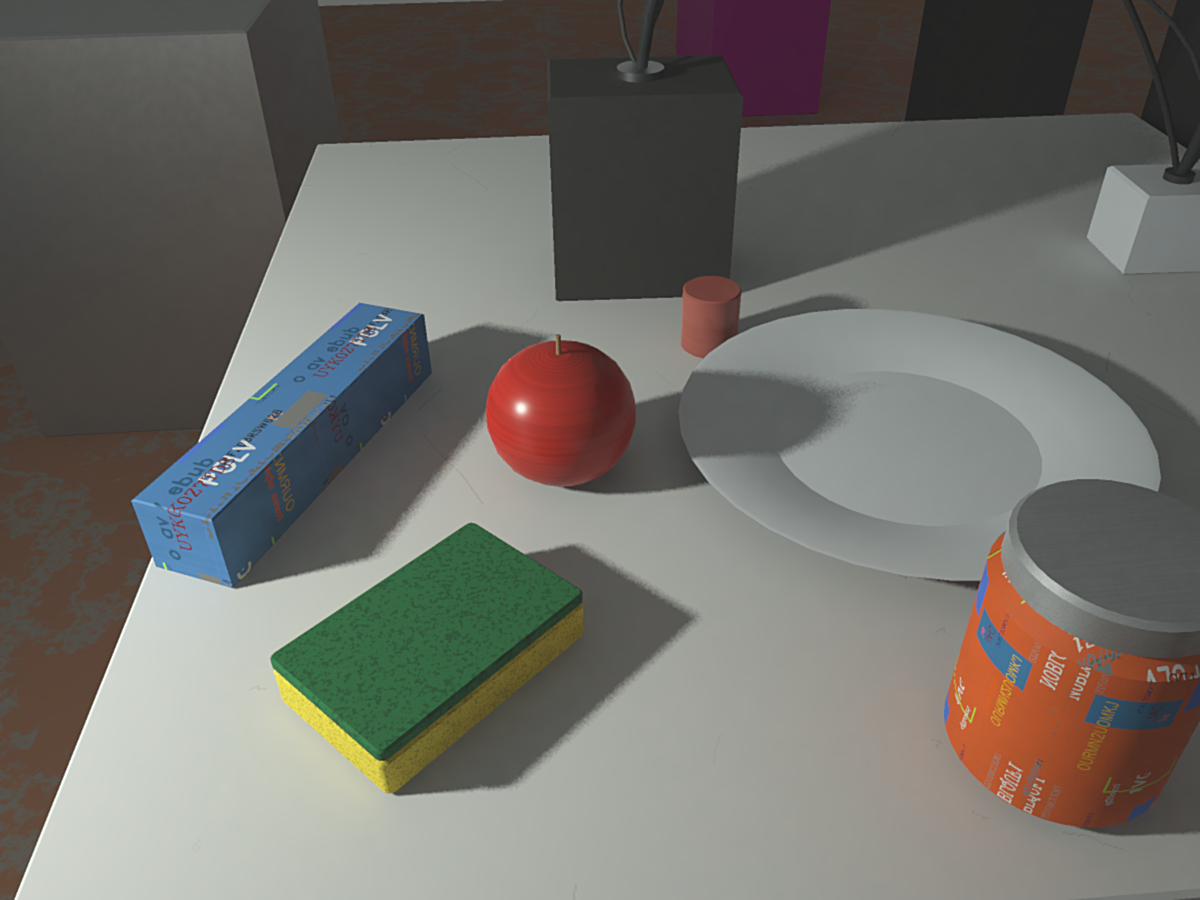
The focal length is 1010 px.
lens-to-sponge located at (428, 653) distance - 387 mm
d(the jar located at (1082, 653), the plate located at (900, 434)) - 239 mm
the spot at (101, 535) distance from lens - 1626 mm
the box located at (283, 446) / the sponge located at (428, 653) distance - 142 mm
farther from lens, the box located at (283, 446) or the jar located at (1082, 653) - The box
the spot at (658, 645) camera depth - 424 mm
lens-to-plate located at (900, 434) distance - 536 mm
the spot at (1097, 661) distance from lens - 306 mm
